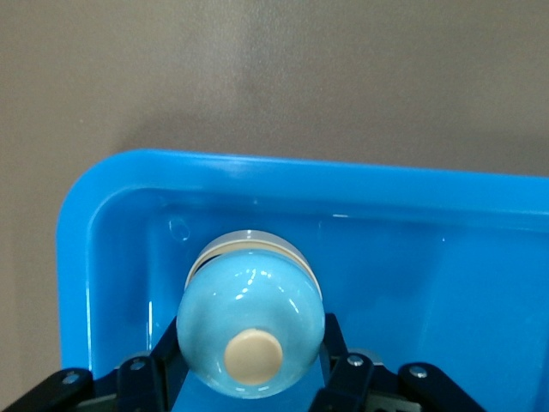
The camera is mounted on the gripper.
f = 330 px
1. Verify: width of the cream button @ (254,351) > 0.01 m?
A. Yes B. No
A
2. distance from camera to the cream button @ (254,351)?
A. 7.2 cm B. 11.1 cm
B
